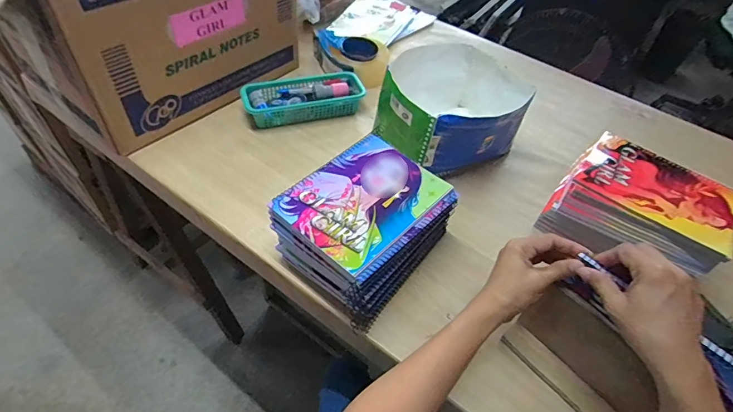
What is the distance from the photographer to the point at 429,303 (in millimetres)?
574

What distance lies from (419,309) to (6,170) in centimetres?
231.0

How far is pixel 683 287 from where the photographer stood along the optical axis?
0.37m

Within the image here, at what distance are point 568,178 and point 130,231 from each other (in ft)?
4.17

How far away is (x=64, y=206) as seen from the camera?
1811mm

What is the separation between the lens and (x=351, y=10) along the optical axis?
112.5 cm

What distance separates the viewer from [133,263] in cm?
163.8

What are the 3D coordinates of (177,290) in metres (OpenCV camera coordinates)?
(-0.628, 0.282, 1.383)

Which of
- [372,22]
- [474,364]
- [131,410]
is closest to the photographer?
[474,364]

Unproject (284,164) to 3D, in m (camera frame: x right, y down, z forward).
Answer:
(-0.143, -0.073, 0.732)

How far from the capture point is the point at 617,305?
392 millimetres

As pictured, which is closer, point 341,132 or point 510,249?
point 510,249

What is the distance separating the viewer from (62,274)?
162.2 cm

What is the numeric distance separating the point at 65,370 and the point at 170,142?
1110 millimetres

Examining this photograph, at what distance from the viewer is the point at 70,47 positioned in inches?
22.13

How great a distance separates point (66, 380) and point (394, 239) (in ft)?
4.74

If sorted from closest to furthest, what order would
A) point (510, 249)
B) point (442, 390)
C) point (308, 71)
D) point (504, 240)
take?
point (442, 390)
point (510, 249)
point (504, 240)
point (308, 71)

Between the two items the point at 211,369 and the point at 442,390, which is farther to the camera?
the point at 211,369

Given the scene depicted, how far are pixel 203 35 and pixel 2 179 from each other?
1.90 metres

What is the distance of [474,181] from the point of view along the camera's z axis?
2.503 feet

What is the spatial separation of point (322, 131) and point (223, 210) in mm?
252

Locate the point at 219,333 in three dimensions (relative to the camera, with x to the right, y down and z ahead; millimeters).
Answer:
(-523, 452, 1480)

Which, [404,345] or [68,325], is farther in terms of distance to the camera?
[68,325]
